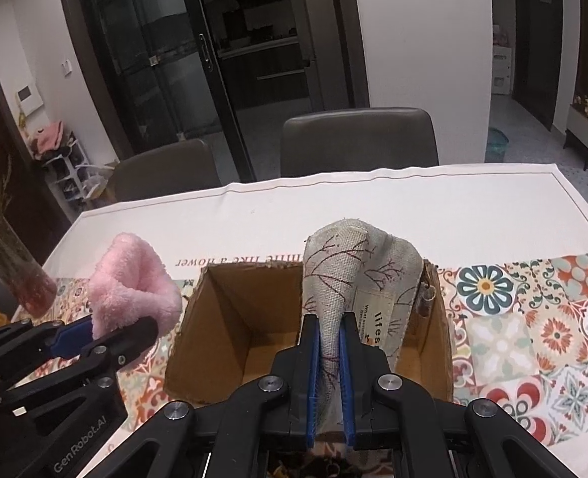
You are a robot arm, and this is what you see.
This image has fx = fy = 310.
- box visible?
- yes
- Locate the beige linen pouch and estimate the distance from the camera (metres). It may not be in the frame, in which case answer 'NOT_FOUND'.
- x=353, y=267, 0.12 m
